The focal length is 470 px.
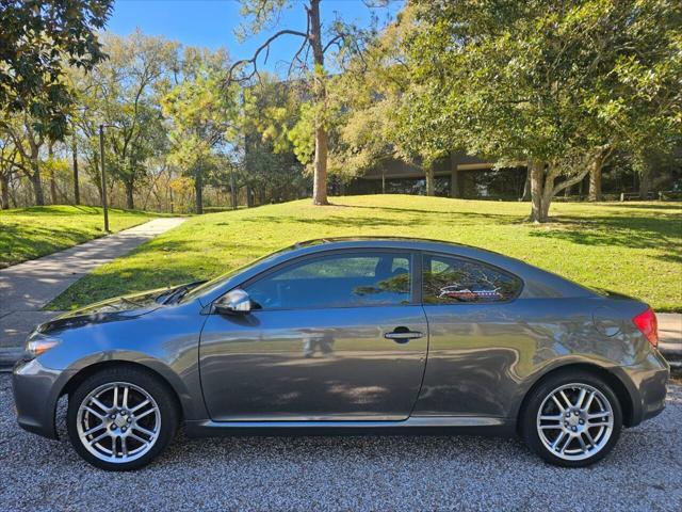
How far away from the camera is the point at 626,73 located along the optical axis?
843cm

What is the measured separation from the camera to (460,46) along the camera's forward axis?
1165 cm

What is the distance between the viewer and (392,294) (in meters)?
3.18

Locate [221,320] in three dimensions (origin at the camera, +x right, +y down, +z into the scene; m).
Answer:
(-0.78, 0.42, 3.04)

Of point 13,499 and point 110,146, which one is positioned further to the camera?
point 110,146

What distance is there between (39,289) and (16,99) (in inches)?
128

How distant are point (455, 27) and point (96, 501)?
12425 mm

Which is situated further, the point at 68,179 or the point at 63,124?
the point at 68,179

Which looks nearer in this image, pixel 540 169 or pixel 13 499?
pixel 13 499

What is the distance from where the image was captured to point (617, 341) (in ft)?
10.2

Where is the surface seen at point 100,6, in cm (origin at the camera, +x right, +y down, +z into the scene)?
(-350, -362, 682)

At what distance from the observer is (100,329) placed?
305cm

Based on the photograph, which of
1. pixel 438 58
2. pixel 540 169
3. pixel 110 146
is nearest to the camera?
pixel 438 58

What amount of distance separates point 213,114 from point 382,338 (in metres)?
18.3

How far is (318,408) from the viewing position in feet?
10.0

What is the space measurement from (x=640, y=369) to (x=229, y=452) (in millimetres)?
2831

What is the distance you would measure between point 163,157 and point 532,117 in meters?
41.6

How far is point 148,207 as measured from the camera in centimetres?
5597

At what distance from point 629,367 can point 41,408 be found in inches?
151

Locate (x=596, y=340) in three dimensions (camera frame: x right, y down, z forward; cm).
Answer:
(168, 56, 309)

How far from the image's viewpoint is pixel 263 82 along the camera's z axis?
2277 cm

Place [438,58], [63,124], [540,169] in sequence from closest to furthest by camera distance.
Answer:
1. [63,124]
2. [438,58]
3. [540,169]

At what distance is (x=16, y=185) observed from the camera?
4750cm
